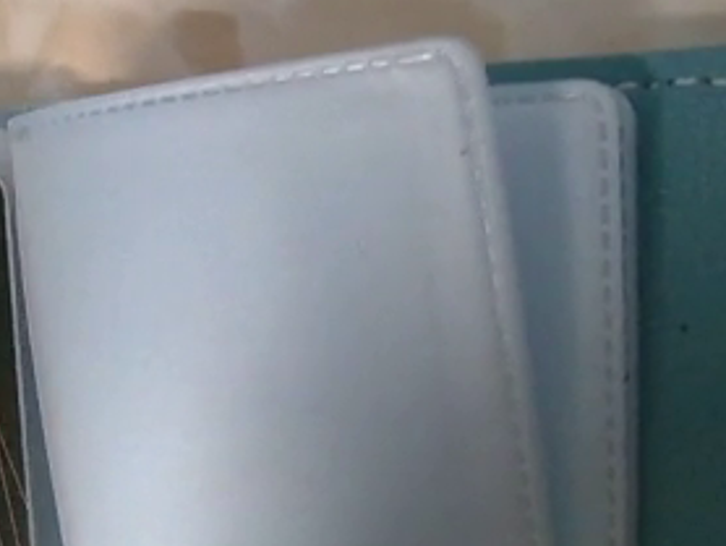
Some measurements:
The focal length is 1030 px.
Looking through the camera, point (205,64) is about 4 inches away.
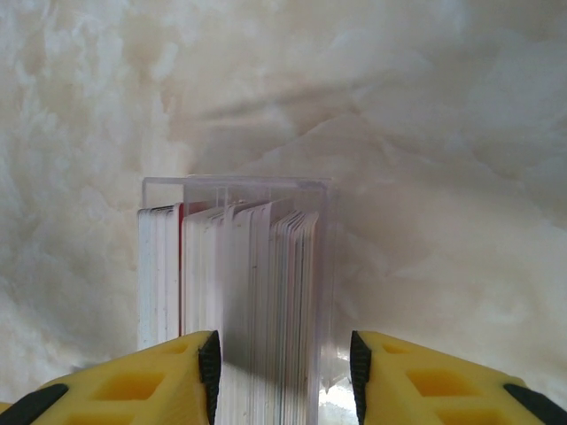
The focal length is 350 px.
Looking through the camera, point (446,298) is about 6 inches away.
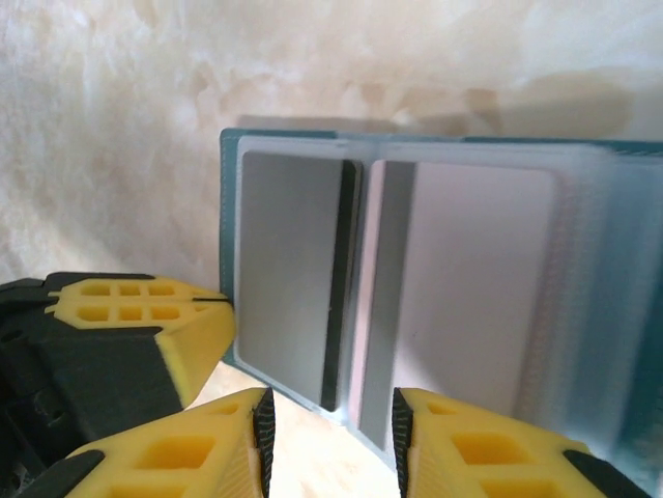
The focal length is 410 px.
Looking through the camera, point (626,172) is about 3 inches away.
